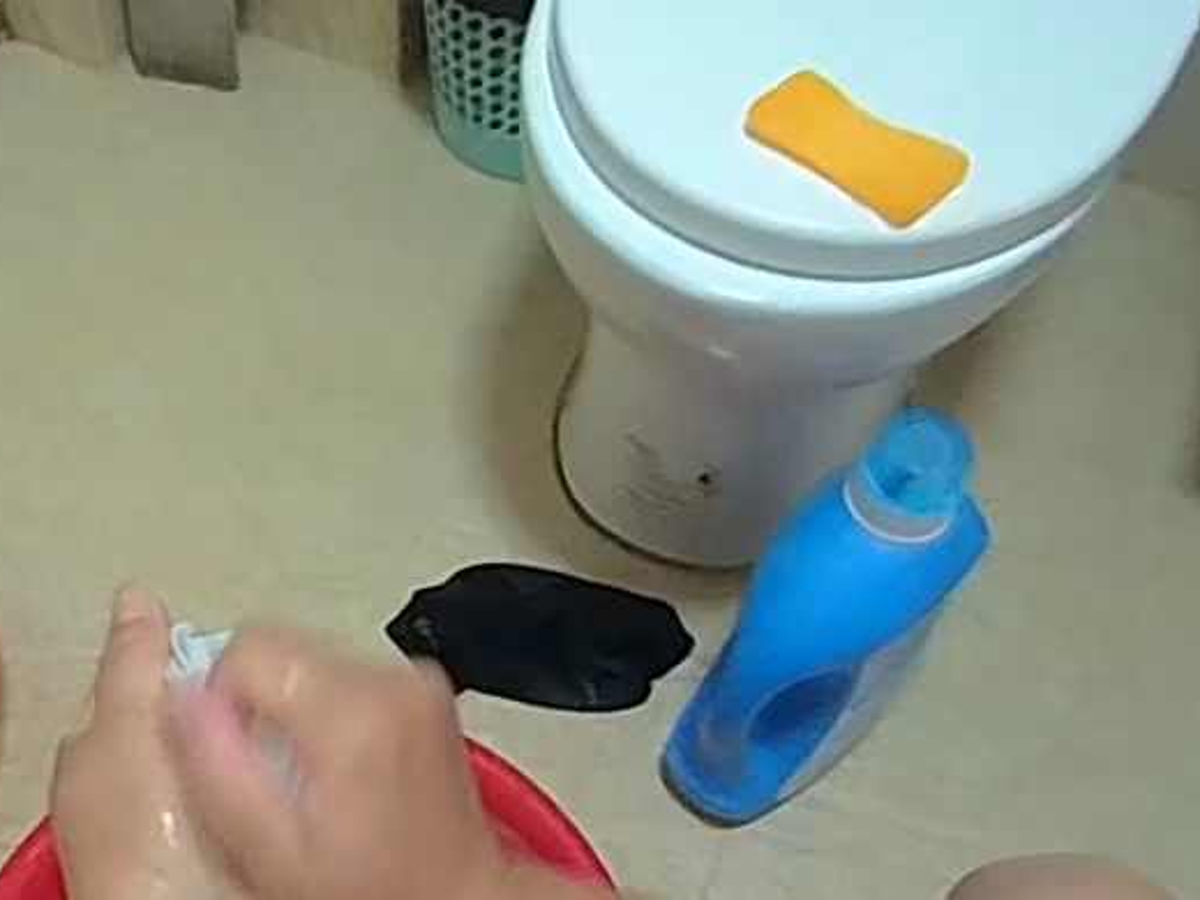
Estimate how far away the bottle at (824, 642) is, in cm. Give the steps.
Edge pixels: (957, 420), (708, 819)
Physical size: about 28.8 cm
Apparent size = sqrt((957 - 708)^2 + (819 - 420)^2) = 470 px
Focal length: about 1310 px
Depth = focal length * physical size / apparent size = 1310 * 28.8 / 470 = 80.3 cm
